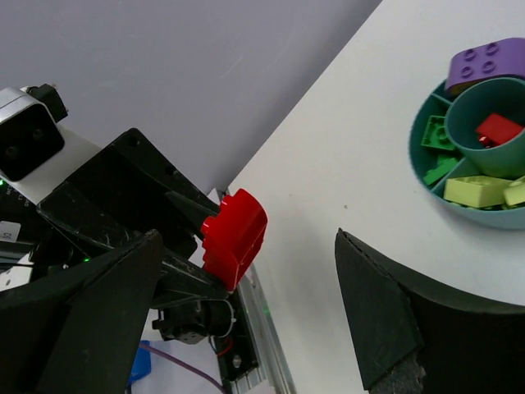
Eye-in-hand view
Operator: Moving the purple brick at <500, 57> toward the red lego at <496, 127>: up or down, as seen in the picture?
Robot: down
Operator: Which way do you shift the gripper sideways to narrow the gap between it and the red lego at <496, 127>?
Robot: right
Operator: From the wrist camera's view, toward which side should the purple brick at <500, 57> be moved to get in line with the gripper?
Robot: left
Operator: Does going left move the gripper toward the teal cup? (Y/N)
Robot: N
